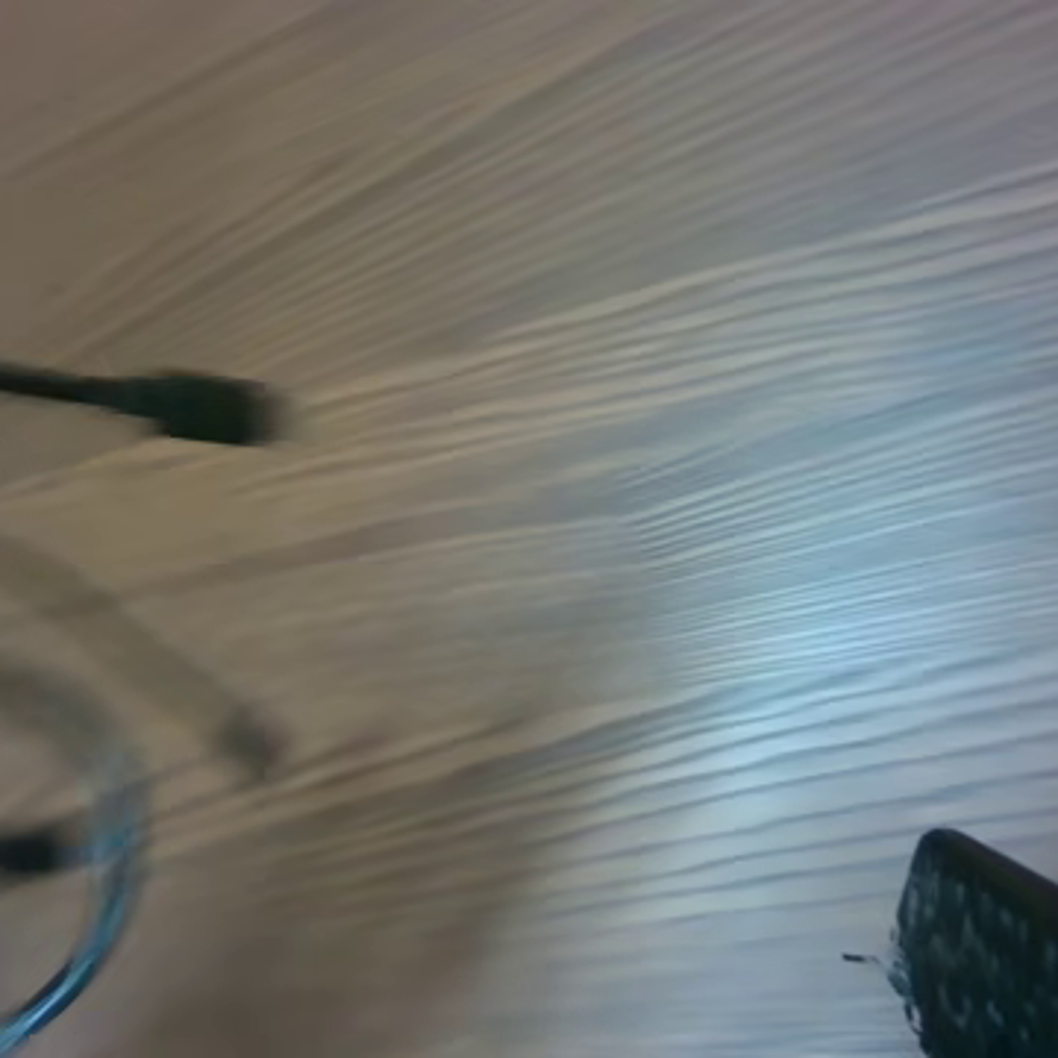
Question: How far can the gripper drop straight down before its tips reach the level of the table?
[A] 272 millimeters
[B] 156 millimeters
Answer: [A] 272 millimeters

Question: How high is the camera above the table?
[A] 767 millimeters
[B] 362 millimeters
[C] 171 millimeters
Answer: [B] 362 millimeters

